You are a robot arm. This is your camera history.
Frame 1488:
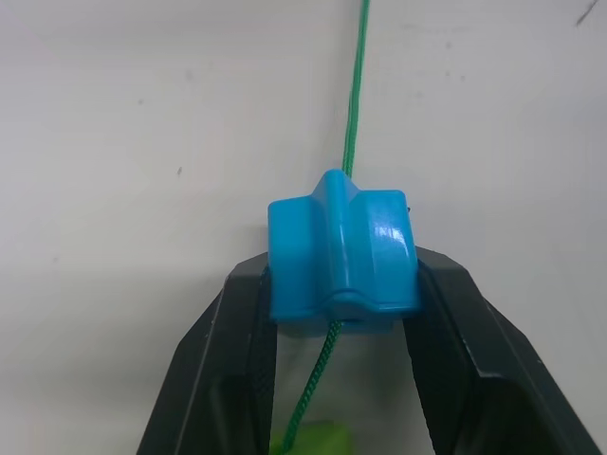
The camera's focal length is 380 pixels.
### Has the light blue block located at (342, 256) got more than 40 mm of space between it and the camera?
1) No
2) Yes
2

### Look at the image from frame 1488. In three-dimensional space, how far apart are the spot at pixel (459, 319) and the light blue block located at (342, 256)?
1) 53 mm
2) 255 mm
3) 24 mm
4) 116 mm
3

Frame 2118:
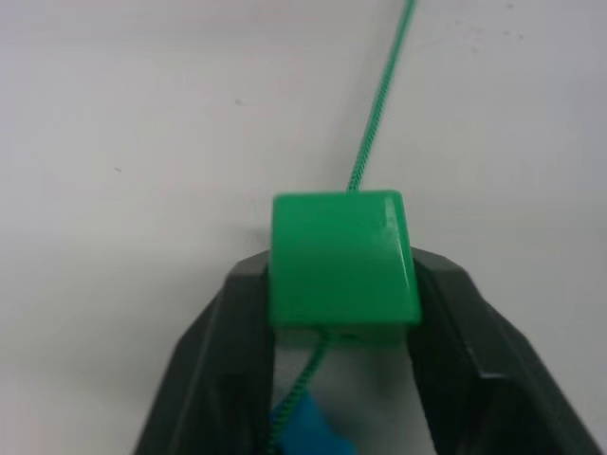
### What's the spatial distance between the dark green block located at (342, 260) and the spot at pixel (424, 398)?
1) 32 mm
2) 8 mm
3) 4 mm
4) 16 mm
1

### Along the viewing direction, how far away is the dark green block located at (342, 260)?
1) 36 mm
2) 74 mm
2

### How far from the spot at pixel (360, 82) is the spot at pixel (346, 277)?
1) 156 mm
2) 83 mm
2

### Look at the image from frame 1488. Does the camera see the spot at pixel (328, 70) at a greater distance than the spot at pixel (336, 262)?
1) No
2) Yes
2

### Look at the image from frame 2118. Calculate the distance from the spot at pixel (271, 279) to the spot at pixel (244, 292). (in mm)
8 mm

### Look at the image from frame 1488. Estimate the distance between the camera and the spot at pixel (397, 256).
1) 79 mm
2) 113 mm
1

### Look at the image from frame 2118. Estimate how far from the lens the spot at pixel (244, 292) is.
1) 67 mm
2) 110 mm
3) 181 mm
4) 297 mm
1

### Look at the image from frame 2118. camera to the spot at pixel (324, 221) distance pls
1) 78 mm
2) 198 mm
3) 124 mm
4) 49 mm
1

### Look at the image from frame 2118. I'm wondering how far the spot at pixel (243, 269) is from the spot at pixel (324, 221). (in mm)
19 mm

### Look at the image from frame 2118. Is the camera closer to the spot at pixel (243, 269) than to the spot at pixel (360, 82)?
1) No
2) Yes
2

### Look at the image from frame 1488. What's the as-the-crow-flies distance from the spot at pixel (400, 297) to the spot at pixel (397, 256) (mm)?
9 mm

